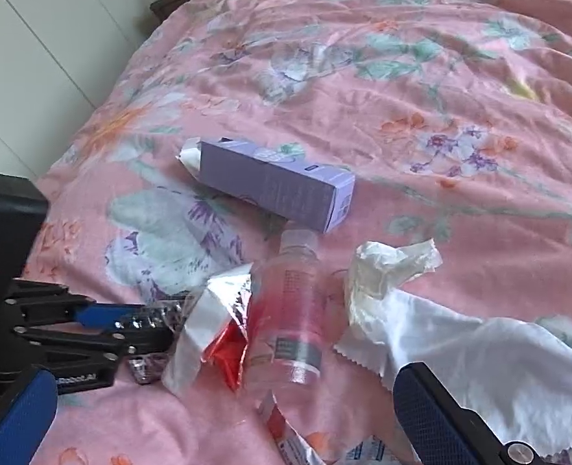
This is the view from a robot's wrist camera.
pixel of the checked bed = Not in view.
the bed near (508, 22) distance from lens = 41cm.
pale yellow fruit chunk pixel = No pale yellow fruit chunk visible.
